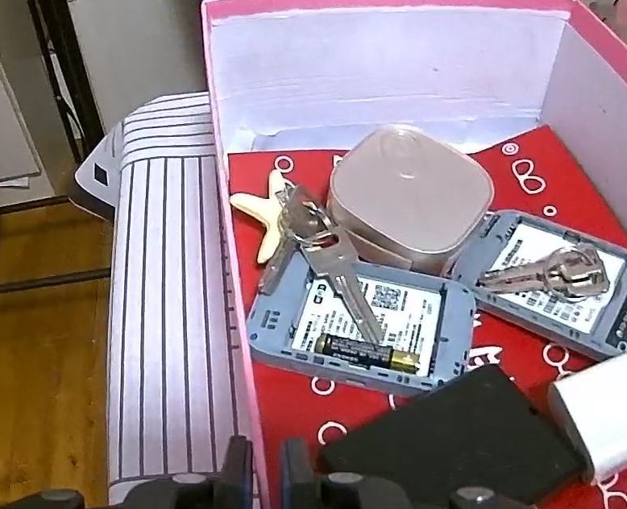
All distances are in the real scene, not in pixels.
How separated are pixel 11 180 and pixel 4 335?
36.2cm

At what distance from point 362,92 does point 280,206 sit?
85 millimetres

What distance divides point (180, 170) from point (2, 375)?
2.858ft

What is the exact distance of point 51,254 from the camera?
3.838 ft

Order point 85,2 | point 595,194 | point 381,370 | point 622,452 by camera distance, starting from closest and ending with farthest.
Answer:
1. point 622,452
2. point 381,370
3. point 595,194
4. point 85,2

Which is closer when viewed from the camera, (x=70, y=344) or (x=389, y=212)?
(x=389, y=212)

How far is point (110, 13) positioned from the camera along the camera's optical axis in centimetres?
91.0

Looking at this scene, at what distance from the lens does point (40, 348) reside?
3.414 feet

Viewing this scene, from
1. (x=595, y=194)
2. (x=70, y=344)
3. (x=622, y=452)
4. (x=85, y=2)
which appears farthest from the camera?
(x=70, y=344)

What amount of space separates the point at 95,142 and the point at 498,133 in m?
0.980

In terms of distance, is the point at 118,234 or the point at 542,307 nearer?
the point at 542,307

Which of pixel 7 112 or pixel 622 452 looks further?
pixel 7 112

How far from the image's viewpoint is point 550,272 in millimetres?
271

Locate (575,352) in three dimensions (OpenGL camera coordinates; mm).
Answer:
(121, -42, -254)

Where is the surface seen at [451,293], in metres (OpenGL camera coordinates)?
(0.064, -0.017, -0.271)

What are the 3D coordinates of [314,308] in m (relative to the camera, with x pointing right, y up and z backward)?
(0.001, -0.024, -0.271)

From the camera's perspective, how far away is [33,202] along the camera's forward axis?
4.104ft

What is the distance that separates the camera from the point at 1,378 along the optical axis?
0.999m

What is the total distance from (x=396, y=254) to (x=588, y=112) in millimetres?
144

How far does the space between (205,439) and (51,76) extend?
47.59 inches

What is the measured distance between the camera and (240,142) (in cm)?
33.3

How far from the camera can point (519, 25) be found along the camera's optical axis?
0.308m

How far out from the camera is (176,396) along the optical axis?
0.252 metres
